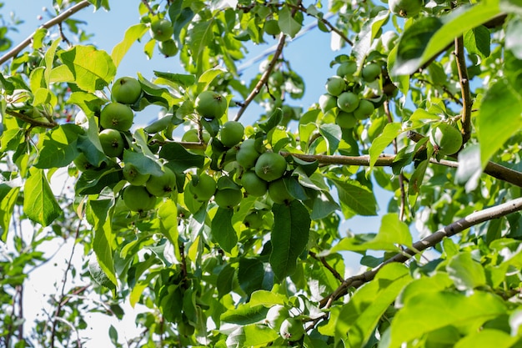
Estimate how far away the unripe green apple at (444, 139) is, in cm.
150.8
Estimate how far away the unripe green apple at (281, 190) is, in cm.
148.6
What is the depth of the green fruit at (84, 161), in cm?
147.0
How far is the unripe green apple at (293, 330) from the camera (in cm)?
146.4
